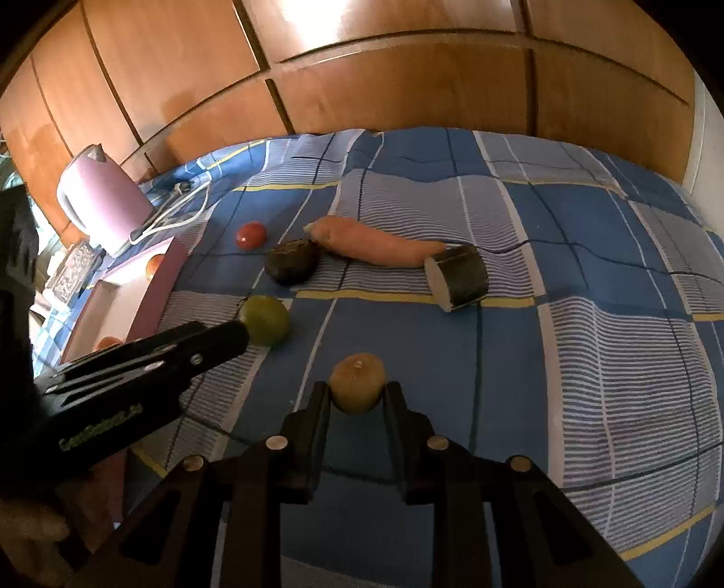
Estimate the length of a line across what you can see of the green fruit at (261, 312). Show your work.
Actual size: about 3.4 cm
Edge pixels: (253, 294), (277, 344)
Apparent size = sqrt((277 - 253)^2 + (344 - 294)^2) = 55 px
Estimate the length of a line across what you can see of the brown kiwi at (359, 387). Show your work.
Actual size: about 2.6 cm
Edge pixels: (349, 355), (367, 412)
Apparent size = sqrt((367 - 349)^2 + (412 - 355)^2) = 60 px
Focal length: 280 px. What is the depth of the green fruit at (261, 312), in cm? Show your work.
Depth = focal length * actual size / apparent size = 280 * 3.4 / 55 = 17.3 cm
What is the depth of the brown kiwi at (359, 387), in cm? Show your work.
Depth = focal length * actual size / apparent size = 280 * 2.6 / 60 = 12.1 cm
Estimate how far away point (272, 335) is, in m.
0.16
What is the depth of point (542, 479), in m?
0.05
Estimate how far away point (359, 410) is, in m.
0.11
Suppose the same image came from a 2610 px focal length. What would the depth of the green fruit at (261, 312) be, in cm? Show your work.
Depth = focal length * actual size / apparent size = 2610 * 3.4 / 55 = 161.3 cm
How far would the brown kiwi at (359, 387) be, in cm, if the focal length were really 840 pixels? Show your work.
Depth = focal length * actual size / apparent size = 840 * 2.6 / 60 = 36.4 cm
